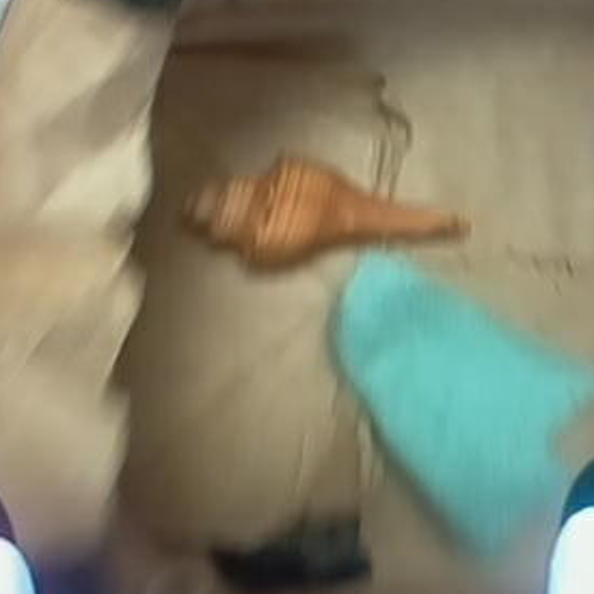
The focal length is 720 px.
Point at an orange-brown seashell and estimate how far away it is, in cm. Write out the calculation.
Location: (303, 214)
Edges: (316, 161), (331, 248)
Size in the image = sqrt((331 - 316)^2 + (248 - 161)^2) = 88 px
Actual size ≈ 2.6 cm
Distance = focal length * actual size / size in the image = 720 * 2.6 / 88 = 21.3 cm
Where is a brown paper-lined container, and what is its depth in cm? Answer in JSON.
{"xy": [22, 240], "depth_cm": 13.5}
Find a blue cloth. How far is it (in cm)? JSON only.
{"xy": [459, 398], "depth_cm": 20.2}
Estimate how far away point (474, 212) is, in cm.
23.3
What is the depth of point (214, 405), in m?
0.227
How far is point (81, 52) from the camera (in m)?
0.121
